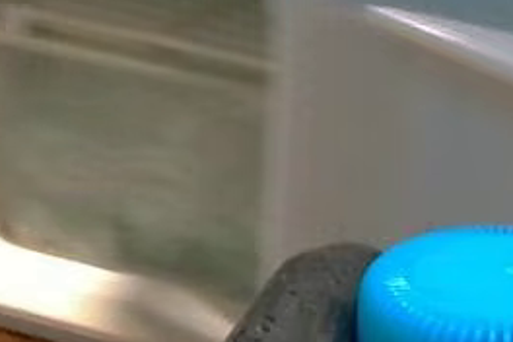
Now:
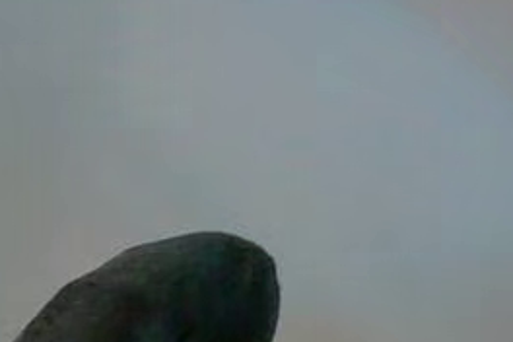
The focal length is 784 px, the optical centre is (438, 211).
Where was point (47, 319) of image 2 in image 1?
on the gripper
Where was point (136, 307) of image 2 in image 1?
on the gripper
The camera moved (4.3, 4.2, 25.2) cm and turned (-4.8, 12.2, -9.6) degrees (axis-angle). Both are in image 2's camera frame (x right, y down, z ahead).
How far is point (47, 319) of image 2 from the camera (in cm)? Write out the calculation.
In image 1: it moves with the camera, so can't triangulate
Depth: about 7.0 cm
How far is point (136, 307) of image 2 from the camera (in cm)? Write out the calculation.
In image 1: it moves with the camera, so can't triangulate
Depth: about 7.2 cm
